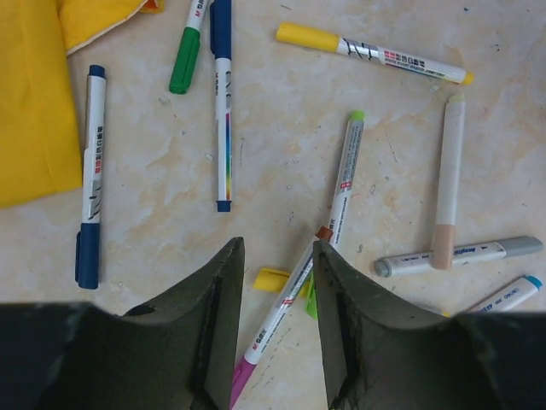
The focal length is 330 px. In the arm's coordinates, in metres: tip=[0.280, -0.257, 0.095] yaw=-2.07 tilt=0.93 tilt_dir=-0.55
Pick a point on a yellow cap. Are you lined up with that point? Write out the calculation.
Yellow cap: at (291, 33)
Spot straight below the gripper: (272, 240)
Gap right in the picture ≈ 0.012 m
Gap up in the picture ≈ 0.136 m
Picture right, in the arm's axes = (cos(yaw), sin(yaw)) = (cos(-2.07), sin(-2.07)) = (-0.479, -0.878)
Picture up, in the arm's axes = (-sin(yaw), cos(yaw)) = (0.878, -0.479)
Move = gap right × picture right + gap up × picture up = 0.012 × (-0.479, -0.878) + 0.136 × (0.878, -0.479) = (0.114, -0.076) m
Target = tip + move = (0.280, -0.257) + (0.114, -0.076) = (0.394, -0.333) m
Distance to move = √(0.114² + (-0.076)²) = 0.137 m
Lined up (within 0.02 m)? 0.137 ≥ 0.02, so no
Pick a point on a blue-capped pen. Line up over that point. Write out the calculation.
Blue-capped pen: at (88, 239)
Spot straight below the gripper: (272, 240)
Gap right in the picture ≈ -0.115 m
Gap up in the picture ≈ 0.001 m
Picture right, in the arm's axes = (cos(yaw), sin(yaw)) = (cos(-2.07), sin(-2.07)) = (-0.479, -0.878)
Picture up, in the arm's axes = (-sin(yaw), cos(yaw)) = (0.878, -0.479)
Move = gap right × picture right + gap up × picture up = -0.115 × (-0.479, -0.878) + 0.001 × (0.878, -0.479) = (0.056, 0.100) m
Target = tip + move = (0.280, -0.257) + (0.056, 0.100) = (0.336, -0.157) m
Distance to move = √(0.056² + 0.100²) = 0.115 m
Lined up to begin with (within 0.02 m)? 0.115 ≥ 0.02, so no
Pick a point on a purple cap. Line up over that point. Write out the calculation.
Purple cap: at (243, 371)
Spot straight below the gripper: (272, 240)
Gap right in the picture ≈ -0.018 m
Gap up in the picture ≈ -0.084 m
Picture right, in the arm's axes = (cos(yaw), sin(yaw)) = (cos(-2.07), sin(-2.07)) = (-0.479, -0.878)
Picture up, in the arm's axes = (-sin(yaw), cos(yaw)) = (0.878, -0.479)
Move = gap right × picture right + gap up × picture up = -0.018 × (-0.479, -0.878) + (-0.084) × (0.878, -0.479) = (-0.065, 0.056) m
Target = tip + move = (0.280, -0.257) + (-0.065, 0.056) = (0.215, -0.201) m
Distance to move = √((-0.065)² + 0.056²) = 0.086 m
Lined up to begin with (within 0.02 m)? 0.086 ≥ 0.02, so no
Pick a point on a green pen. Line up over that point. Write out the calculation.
Green pen: at (188, 50)
Spot straight below the gripper: (272, 240)
Gap right in the picture ≈ -0.054 m
Gap up in the picture ≈ 0.122 m
Picture right, in the arm's axes = (cos(yaw), sin(yaw)) = (cos(-2.07), sin(-2.07)) = (-0.479, -0.878)
Picture up, in the arm's axes = (-sin(yaw), cos(yaw)) = (0.878, -0.479)
Move = gap right × picture right + gap up × picture up = -0.054 × (-0.479, -0.878) + 0.122 × (0.878, -0.479) = (0.133, -0.011) m
Target = tip + move = (0.280, -0.257) + (0.133, -0.011) = (0.413, -0.268) m
Distance to move = √(0.133² + (-0.011)²) = 0.133 m
Lined up to begin with (within 0.02 m)? 0.133 ≥ 0.02, so no
